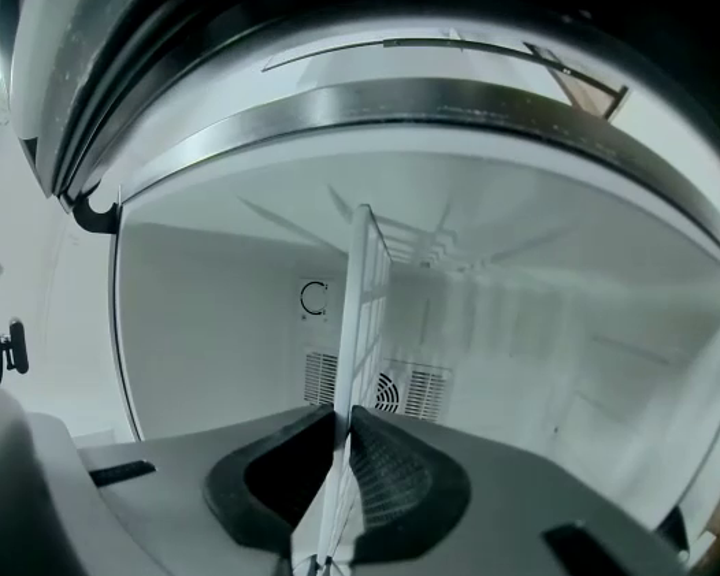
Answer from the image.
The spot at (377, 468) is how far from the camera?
The depth is 7.1 cm.

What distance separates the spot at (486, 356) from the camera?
Maybe 22.6 cm.

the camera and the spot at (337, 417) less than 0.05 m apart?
No.

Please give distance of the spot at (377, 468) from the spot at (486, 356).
Somewhere around 21.3 cm.

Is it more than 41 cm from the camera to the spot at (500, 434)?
No.

